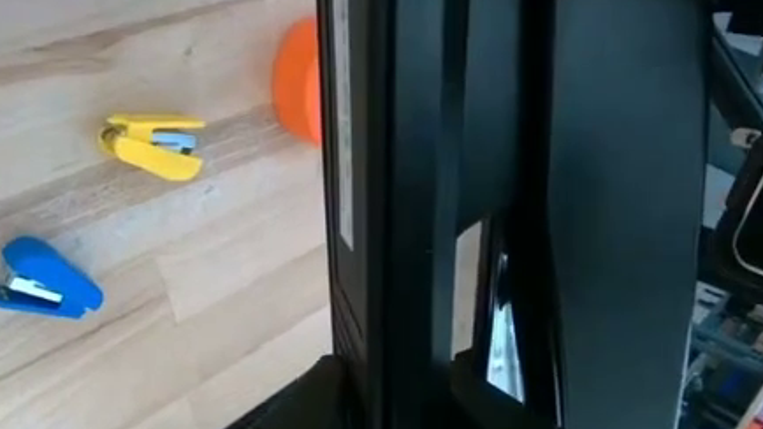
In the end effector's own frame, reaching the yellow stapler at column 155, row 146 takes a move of 7.9 cm left, 2.7 cm up and 12.9 cm forward.
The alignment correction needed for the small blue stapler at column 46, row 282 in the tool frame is 11.8 cm left and 2.0 cm down.
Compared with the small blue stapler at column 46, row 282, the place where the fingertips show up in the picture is lower.
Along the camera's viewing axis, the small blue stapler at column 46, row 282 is 21.5 cm out.
